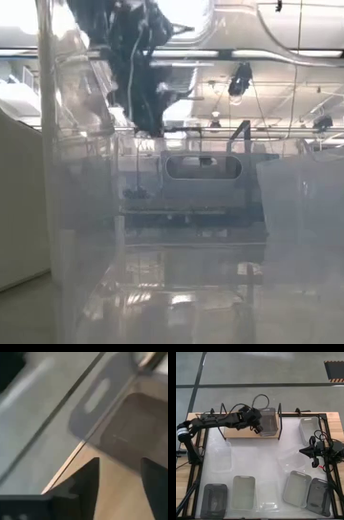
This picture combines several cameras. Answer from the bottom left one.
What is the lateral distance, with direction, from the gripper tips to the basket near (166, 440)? right by 9.2 centimetres
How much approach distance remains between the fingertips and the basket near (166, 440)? approx. 14.4 centimetres
